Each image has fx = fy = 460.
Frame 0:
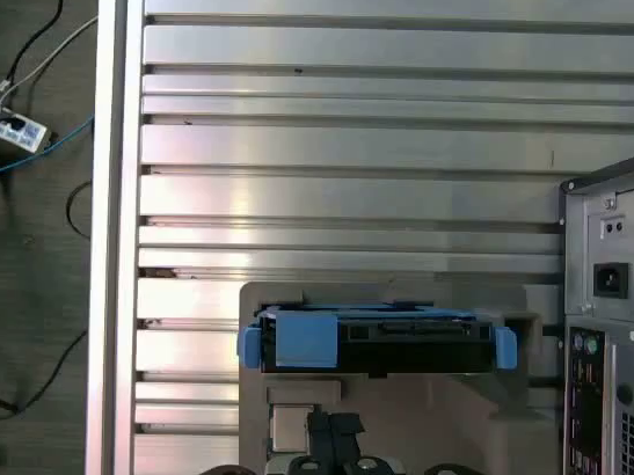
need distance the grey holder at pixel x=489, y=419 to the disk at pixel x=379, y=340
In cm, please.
7.6 cm
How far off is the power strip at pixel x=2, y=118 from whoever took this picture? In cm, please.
117.1 cm
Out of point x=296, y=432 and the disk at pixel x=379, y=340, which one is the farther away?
Point x=296, y=432
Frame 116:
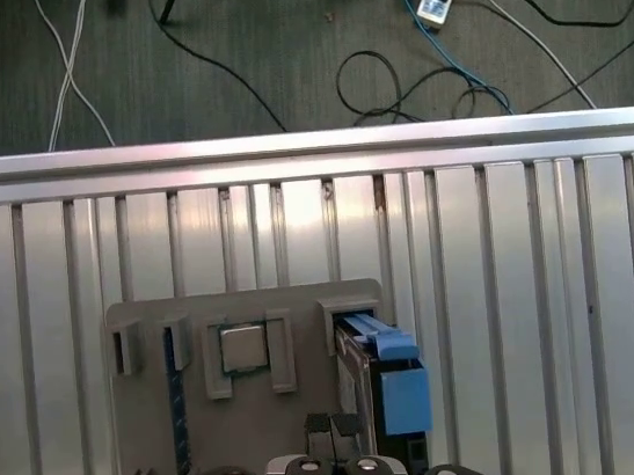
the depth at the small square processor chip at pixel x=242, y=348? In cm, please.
32.9 cm
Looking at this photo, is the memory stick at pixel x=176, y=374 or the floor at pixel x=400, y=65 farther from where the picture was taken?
The floor
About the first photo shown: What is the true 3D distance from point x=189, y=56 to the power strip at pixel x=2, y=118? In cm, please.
109.1 cm
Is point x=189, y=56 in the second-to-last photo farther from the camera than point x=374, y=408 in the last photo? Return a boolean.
True
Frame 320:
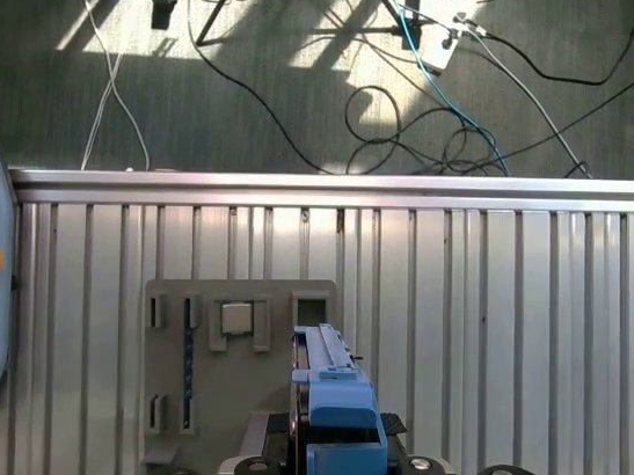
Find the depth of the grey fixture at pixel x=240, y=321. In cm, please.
48.5 cm
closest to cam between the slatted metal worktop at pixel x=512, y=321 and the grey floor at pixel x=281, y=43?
The slatted metal worktop
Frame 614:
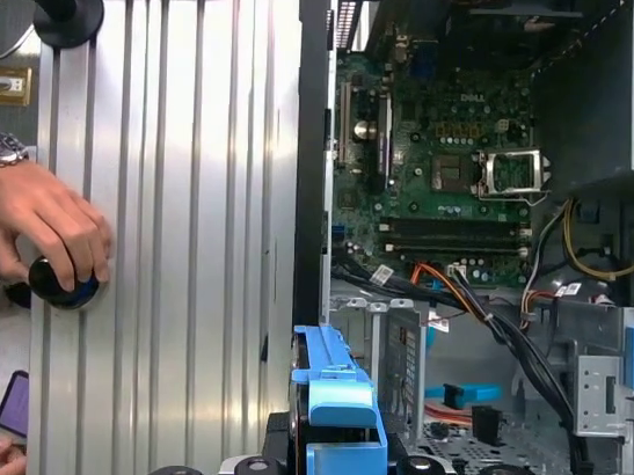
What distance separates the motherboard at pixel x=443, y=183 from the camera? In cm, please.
49.4 cm
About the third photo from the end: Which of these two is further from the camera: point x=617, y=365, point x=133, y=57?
Point x=133, y=57
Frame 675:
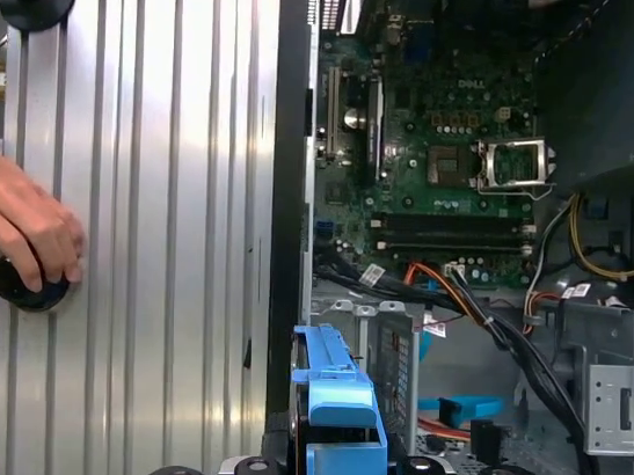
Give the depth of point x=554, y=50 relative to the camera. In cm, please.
45.1 cm
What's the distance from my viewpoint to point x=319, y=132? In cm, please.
45.2 cm
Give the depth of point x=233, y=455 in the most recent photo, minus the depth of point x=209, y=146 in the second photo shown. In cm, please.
9.7 cm
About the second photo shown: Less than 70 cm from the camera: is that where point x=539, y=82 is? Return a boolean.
False
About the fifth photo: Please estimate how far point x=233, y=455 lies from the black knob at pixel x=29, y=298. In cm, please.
24.9 cm
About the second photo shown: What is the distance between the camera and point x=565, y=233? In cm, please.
36.7 cm
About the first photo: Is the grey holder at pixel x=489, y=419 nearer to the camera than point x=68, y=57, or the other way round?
The grey holder at pixel x=489, y=419
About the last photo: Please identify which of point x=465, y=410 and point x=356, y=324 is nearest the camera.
Point x=465, y=410
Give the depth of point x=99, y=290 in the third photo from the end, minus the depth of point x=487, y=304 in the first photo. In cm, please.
14.6 cm
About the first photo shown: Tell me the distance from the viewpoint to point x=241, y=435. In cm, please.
33.4 cm
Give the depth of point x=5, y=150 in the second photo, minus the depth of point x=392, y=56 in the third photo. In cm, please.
-22.9 cm
